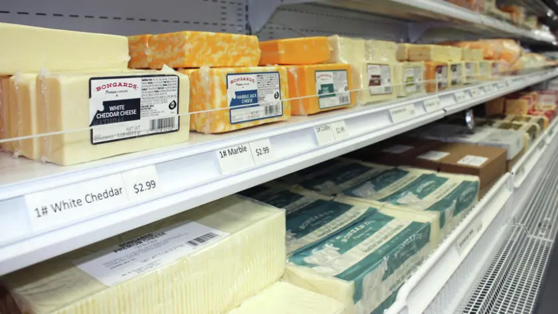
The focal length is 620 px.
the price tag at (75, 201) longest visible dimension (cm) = 7.7
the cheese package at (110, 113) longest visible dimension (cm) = 13.1
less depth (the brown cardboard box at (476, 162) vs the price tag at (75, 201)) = price tag
